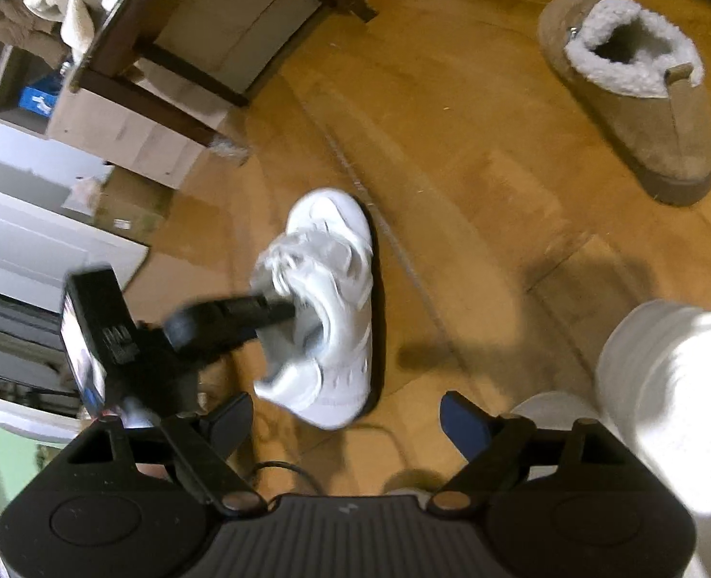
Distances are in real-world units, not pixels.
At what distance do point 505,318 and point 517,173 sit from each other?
12.2cm

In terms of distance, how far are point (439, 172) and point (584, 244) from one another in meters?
0.161

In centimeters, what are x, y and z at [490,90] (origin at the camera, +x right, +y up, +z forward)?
(13.8, 20.5, 31.6)

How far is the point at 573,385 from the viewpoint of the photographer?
192mm

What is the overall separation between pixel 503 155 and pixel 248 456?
0.413 m

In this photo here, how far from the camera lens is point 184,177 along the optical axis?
3.780 feet

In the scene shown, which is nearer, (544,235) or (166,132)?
(544,235)

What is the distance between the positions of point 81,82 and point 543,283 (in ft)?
2.623

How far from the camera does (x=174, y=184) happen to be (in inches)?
46.00

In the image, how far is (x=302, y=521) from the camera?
5.0 cm

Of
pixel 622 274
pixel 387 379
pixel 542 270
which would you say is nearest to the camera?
pixel 622 274

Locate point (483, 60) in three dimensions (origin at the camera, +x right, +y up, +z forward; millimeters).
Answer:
(145, 259, 335)

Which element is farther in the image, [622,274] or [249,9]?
[249,9]

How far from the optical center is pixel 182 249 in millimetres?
839

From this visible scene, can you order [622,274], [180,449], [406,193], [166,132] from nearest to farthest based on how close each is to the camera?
[180,449] → [622,274] → [406,193] → [166,132]

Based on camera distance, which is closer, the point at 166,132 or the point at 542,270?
the point at 542,270

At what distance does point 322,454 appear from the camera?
31.5cm

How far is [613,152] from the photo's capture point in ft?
0.689

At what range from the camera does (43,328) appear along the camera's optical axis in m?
1.921

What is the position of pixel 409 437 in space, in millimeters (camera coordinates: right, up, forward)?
(42, -113, 262)

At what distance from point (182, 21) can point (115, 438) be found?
1084 millimetres

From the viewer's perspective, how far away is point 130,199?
3.498 ft

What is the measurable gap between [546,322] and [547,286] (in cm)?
2.5
